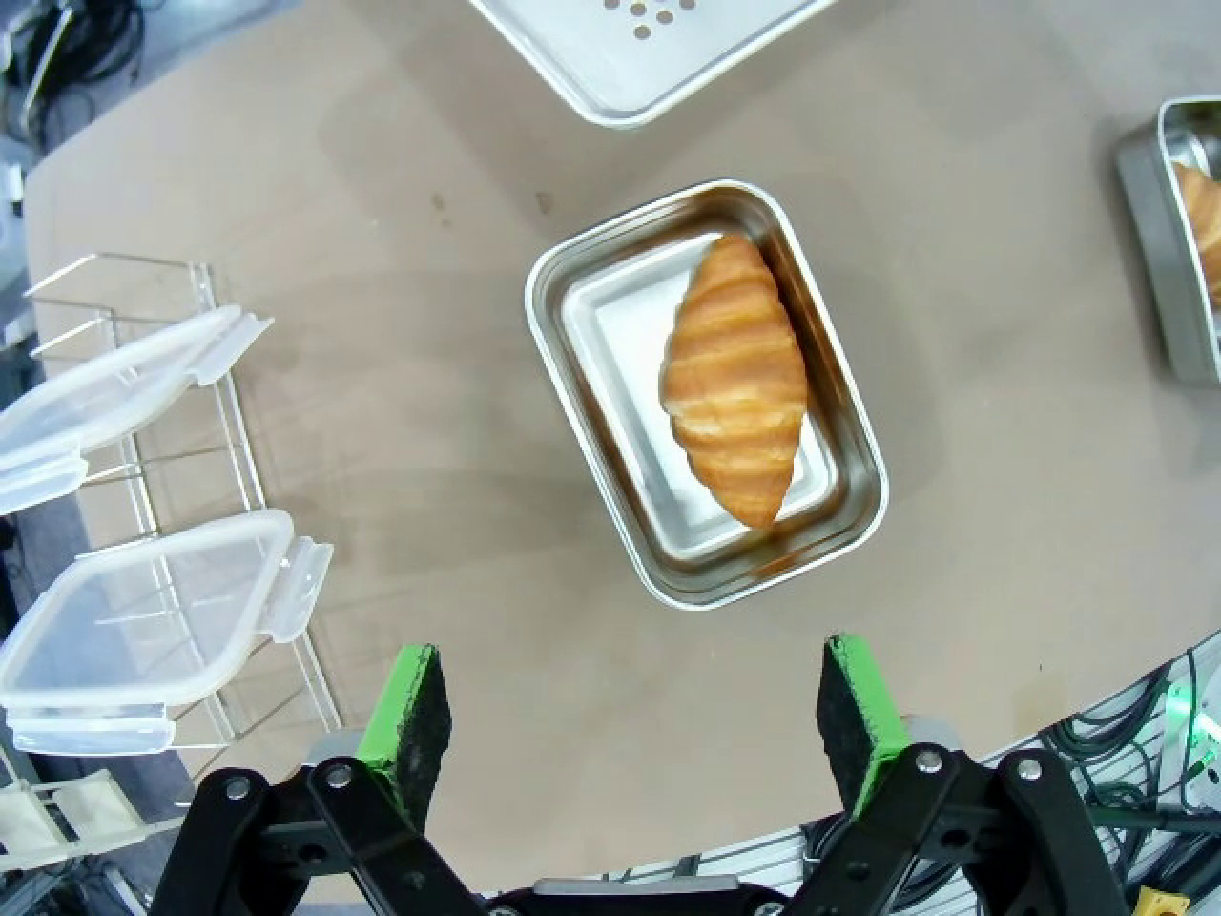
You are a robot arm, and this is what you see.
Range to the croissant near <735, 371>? Approximately 31.7 cm
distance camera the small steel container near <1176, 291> Approximately 30.4 cm
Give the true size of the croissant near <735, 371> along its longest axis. Approximately 12.2 cm
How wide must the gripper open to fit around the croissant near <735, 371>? Approximately 6.9 cm
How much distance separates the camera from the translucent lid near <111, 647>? Approximately 26.8 cm
